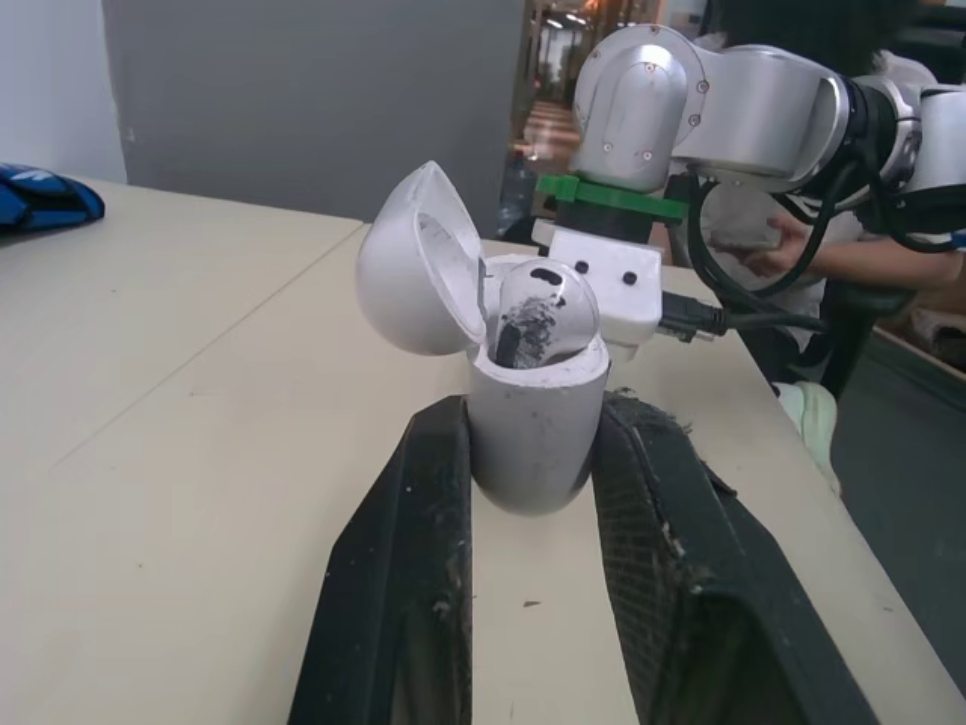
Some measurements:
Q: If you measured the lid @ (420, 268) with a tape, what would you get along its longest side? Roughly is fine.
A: Approximately 3 cm.
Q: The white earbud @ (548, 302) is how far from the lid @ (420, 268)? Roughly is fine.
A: Approximately 2 cm.
